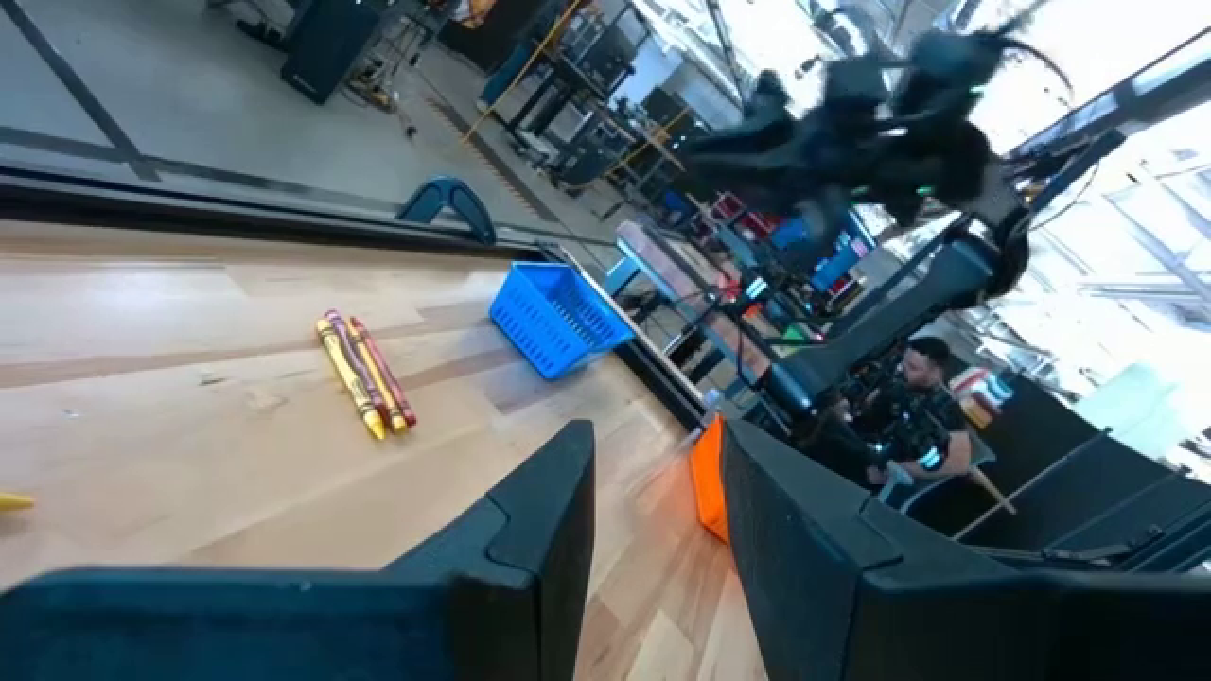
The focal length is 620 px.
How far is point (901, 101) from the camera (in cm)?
45.9
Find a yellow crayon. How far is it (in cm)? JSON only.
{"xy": [326, 330], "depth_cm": 38.2}
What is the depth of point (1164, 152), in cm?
337.5
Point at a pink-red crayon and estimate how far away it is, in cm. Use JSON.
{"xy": [385, 369], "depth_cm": 39.3}
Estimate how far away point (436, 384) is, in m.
0.43
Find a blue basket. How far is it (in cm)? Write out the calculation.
Position in the image: (553, 314)
Opposite edges: (513, 269), (592, 358)
Size in the image = √((592 − 513)² + (358 − 269)²) = 119 px
Physical size ≈ 10.7 cm
Depth = focal length × physical size / size in the image = 620 × 10.7 / 119 = 55.7 cm
